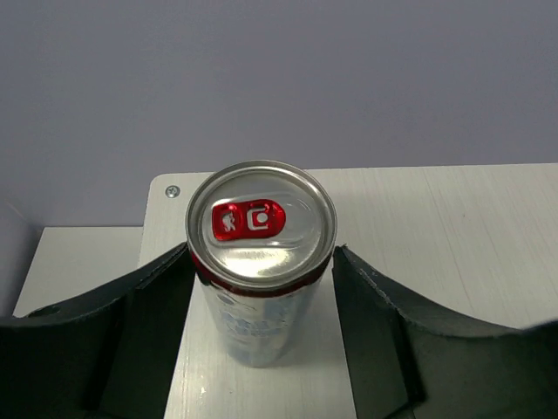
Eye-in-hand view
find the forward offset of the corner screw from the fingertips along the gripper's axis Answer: 112 mm.
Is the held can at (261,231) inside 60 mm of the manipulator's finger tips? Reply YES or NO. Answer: YES.
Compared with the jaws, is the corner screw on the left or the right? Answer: Left.
